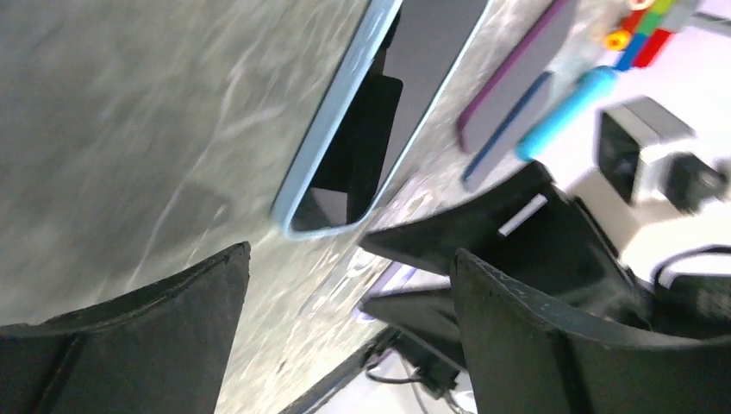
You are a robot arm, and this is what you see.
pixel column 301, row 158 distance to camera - 16 centimetres
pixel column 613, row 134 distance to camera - 19 centimetres
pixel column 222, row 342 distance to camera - 12 centimetres
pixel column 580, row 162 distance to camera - 71 centimetres
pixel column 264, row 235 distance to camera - 19 centimetres
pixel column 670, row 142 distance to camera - 16 centimetres
